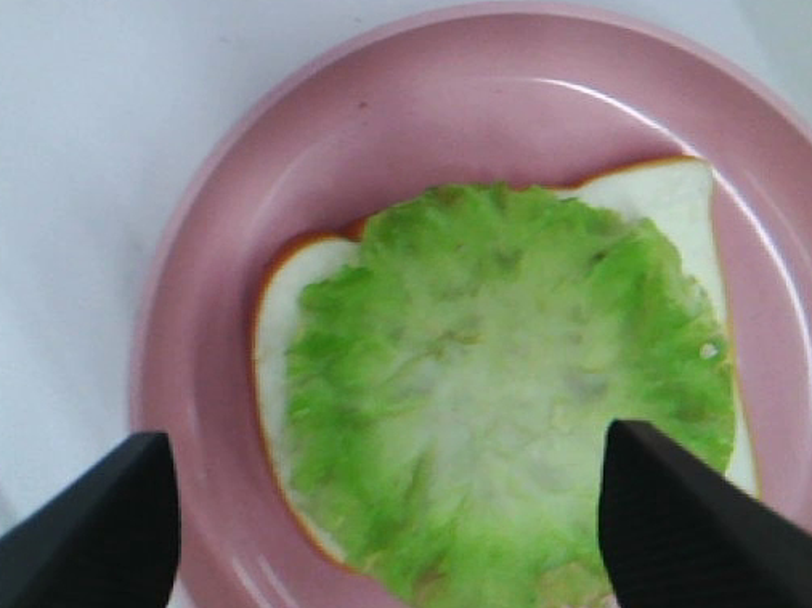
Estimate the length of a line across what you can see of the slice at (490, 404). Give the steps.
Actual size ≈ 12.2 cm
Edges: (266, 436), (731, 371)
Apparent size = √((731 - 266)² + (436 - 371)²) = 470 px
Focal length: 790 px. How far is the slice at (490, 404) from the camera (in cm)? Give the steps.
Depth = focal length · actual size / apparent size = 790 · 12.2 / 470 = 20.5 cm
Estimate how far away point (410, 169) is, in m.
0.227
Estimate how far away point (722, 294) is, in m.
0.215
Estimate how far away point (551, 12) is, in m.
0.206
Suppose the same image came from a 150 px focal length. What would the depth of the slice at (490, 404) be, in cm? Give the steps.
Depth = focal length · actual size / apparent size = 150 · 12.2 / 470 = 3.9 cm
